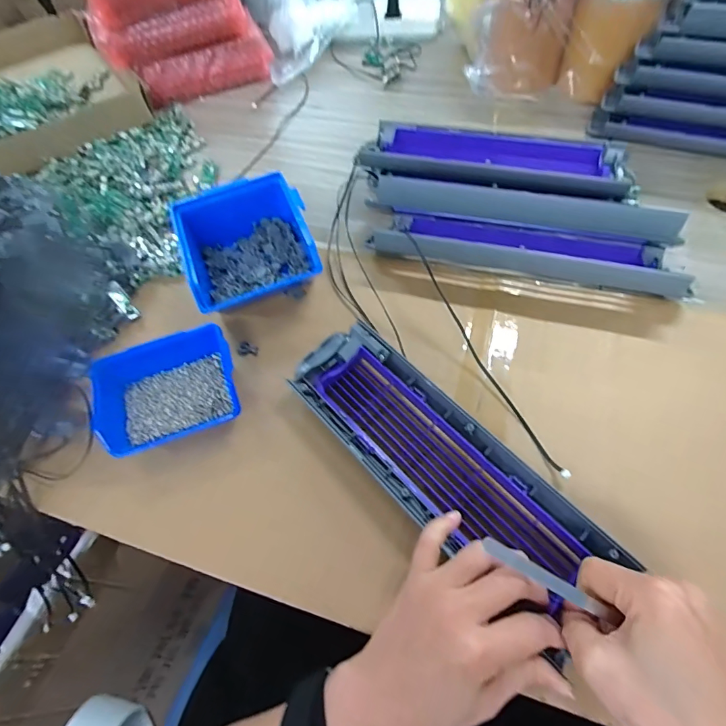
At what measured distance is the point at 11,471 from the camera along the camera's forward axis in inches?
13.16

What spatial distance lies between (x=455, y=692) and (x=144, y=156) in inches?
26.11

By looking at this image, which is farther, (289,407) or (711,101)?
(711,101)

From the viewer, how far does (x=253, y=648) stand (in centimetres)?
49.7

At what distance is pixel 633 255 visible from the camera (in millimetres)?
410

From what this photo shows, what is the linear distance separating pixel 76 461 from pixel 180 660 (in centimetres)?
71.4

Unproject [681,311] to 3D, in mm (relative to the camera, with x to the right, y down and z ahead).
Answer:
(286, -46, 378)

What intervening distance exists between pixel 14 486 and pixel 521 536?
0.388 metres

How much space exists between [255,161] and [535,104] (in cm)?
39.3

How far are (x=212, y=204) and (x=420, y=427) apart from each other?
0.306 m

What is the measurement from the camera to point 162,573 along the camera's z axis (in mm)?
677

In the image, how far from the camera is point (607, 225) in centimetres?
41.1

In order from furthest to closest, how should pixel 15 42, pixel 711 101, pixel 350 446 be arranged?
pixel 15 42
pixel 711 101
pixel 350 446

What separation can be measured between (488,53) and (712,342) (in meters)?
0.473

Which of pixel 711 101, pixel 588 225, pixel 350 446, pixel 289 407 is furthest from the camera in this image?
pixel 711 101

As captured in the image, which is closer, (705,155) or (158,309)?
(158,309)

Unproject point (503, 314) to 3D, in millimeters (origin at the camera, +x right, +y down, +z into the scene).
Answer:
(132, -45, 397)

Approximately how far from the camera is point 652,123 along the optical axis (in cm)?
49.6

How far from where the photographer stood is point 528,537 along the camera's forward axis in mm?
292

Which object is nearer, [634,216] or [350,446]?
[350,446]

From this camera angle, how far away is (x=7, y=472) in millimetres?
335

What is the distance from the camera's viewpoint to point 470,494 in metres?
0.314

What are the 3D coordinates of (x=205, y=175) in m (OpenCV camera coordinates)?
(-0.203, -0.242, 0.544)
